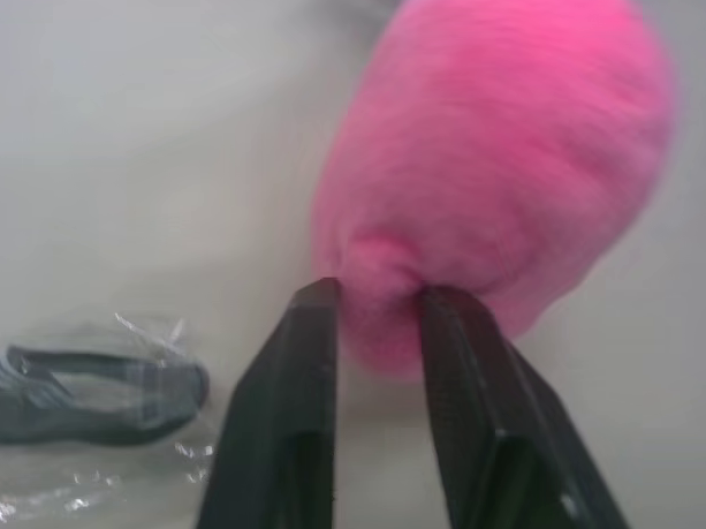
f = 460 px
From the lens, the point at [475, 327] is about 7.2cm away.
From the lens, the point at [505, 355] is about 6.8cm away.
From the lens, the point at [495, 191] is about 8.0cm away.
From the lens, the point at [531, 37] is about 7.8cm away.
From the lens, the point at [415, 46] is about 8.8cm away.
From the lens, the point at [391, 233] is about 8.7cm away.
